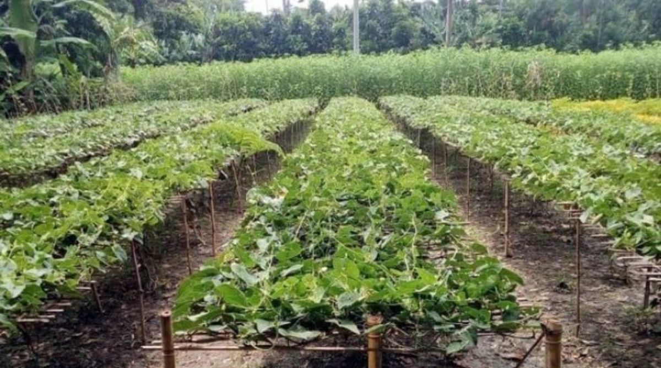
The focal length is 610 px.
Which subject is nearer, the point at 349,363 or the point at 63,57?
the point at 349,363

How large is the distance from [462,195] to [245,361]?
237 inches

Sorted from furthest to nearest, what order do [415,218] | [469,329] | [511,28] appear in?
[511,28]
[415,218]
[469,329]

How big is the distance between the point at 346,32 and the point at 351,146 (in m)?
27.4

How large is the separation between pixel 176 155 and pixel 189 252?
967mm

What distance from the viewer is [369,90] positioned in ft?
69.1

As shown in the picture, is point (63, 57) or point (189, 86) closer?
point (63, 57)

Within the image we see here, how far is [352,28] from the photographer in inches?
1268

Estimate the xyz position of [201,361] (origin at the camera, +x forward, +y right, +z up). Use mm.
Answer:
(3885, -821, -1132)

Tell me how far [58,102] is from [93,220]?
14843mm

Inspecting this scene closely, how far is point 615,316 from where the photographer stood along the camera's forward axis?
4.32 metres

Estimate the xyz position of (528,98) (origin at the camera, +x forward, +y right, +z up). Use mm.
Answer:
(19875, 6466, 2788)

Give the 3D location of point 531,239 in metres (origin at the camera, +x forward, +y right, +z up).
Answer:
(6.32, 2.08, -0.58)

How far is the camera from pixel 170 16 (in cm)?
2541

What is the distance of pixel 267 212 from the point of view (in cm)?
340

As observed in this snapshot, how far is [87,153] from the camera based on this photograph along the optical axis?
734cm

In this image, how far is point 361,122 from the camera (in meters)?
8.37

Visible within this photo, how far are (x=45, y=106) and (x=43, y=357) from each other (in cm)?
1388

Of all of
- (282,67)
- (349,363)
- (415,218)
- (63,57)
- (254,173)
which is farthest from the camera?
(282,67)

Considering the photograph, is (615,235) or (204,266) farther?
(615,235)

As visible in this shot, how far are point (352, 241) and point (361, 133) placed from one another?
430cm

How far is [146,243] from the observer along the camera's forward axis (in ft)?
16.7

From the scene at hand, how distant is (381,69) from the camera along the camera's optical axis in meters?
21.0
